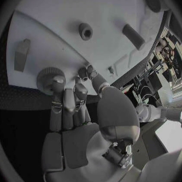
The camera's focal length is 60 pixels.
[request] Depth comparison between the point at (x=72, y=69) and the cylinder near (x=133, y=35): which is farther?
[reply] the point at (x=72, y=69)
[request] Depth comparison between the point at (x=46, y=102) and the point at (x=115, y=33): which is farther?
[reply] the point at (x=46, y=102)
[request] Depth comparison between the point at (x=91, y=59) and the point at (x=136, y=54): which is farther?
[reply] the point at (x=136, y=54)
[request] Depth comparison between the point at (x=122, y=31) and the point at (x=109, y=62): which is farther?
[reply] the point at (x=109, y=62)
[request] The cylinder near (x=133, y=35) is how far from the point at (x=122, y=31)? [centimeters]
[reply] 2.4 centimeters
[request] The point at (x=72, y=69) and the point at (x=136, y=54): distance? [centimeters]
[reply] 22.3 centimeters
[request] How much is the distance from the point at (x=115, y=33) to the point at (x=91, y=59)? [centimeters]
[reply] 5.7 centimeters
